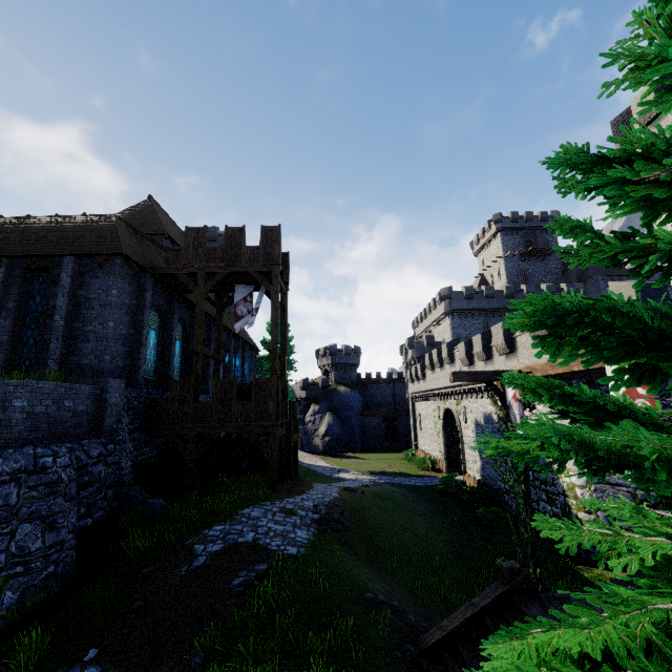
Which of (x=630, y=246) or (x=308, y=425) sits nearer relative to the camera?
(x=630, y=246)

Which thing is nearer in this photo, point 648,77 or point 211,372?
point 648,77

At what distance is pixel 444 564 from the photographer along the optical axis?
1395 cm

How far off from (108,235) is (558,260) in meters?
64.4

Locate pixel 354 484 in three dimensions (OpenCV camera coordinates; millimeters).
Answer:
(1527, 12347, 27922)

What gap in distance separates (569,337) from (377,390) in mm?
61198

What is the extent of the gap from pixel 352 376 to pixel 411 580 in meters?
49.3

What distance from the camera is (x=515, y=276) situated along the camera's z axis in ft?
186

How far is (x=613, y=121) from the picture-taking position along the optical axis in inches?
813

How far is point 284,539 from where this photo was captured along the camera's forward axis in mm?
10500

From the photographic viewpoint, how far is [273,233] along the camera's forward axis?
17.8 metres

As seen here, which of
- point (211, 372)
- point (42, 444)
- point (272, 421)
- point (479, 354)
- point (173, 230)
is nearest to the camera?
point (42, 444)

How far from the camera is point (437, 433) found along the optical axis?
120 feet

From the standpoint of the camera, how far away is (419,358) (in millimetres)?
54312

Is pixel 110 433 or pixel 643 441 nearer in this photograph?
pixel 643 441

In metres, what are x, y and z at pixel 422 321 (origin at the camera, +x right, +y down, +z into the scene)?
(16.29, -2.67, 63.19)

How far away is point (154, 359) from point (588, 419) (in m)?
19.9

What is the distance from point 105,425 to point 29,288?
802 cm

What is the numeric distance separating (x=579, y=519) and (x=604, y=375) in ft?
29.9

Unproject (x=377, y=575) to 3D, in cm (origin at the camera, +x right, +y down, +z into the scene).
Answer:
(132, 765, 1072)

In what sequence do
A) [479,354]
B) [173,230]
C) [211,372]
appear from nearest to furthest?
1. [479,354]
2. [211,372]
3. [173,230]

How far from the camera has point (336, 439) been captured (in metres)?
50.5

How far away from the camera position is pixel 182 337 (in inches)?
866
